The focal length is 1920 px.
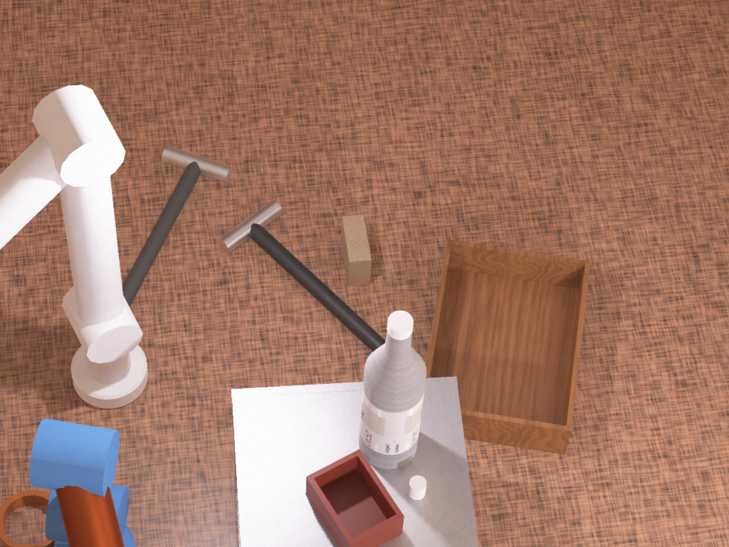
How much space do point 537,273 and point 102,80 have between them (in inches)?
30.89

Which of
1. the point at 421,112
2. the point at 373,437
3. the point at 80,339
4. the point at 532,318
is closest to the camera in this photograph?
the point at 373,437

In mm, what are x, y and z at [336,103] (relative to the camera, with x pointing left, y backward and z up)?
(46, -3103, 275)

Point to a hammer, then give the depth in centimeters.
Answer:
[297,270], 289.6 centimeters

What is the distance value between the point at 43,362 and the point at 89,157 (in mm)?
612

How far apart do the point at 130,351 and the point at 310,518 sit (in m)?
0.423

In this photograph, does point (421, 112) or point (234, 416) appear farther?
point (421, 112)

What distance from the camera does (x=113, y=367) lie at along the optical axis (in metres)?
2.728

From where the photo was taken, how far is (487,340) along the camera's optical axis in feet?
9.404

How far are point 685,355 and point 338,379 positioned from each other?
1.711 ft

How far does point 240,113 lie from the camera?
3.085 m

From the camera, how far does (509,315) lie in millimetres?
2891

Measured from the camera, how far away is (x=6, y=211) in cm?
229.7

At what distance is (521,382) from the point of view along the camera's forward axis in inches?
111.36

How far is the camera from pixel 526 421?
2.716 metres

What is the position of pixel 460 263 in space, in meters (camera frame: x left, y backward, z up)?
(-0.147, -2.915, 0.016)

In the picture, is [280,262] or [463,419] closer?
[463,419]

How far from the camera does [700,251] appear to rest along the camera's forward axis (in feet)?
9.752
